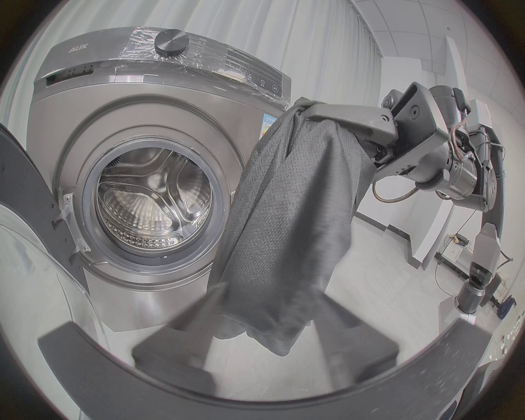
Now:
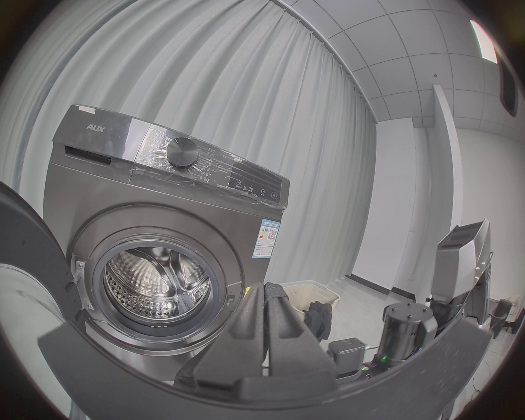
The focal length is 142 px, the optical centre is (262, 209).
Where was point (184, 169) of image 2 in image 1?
[174, 55]
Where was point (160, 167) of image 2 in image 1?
[147, 58]
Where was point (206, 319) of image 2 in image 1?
[212, 236]
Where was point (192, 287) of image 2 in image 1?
[195, 217]
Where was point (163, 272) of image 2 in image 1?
[163, 204]
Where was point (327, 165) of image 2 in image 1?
[328, 89]
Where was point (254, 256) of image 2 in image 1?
hidden
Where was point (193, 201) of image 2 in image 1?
[185, 89]
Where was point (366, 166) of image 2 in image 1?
[370, 98]
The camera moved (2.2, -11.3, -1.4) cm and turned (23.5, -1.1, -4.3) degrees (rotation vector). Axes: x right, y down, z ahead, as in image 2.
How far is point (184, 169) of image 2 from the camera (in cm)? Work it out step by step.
In image 1: (174, 55)
Lens distortion: too large to triangulate
Depth ~ 24.4 cm
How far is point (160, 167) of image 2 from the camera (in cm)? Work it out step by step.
In image 1: (147, 58)
Lens distortion: too large to triangulate
Depth ~ 22.0 cm
